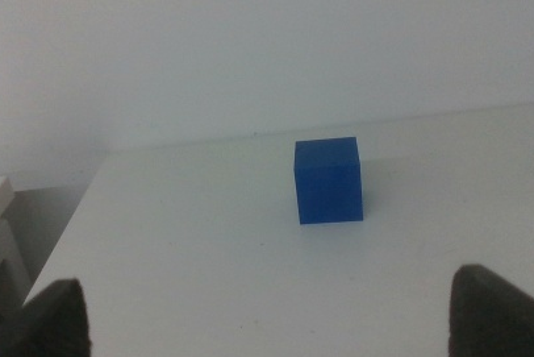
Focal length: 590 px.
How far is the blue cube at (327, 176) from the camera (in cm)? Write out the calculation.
Actual size ≈ 6.6 cm
Opposite edges: (325, 140), (330, 221)
Apparent size = √((330 - 325)² + (221 - 140)²) = 81 px
Depth = focal length × actual size / apparent size = 590 × 6.6 / 81 = 48.1 cm
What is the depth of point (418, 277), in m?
0.402
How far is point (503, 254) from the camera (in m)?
0.409
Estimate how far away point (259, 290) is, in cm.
41.5
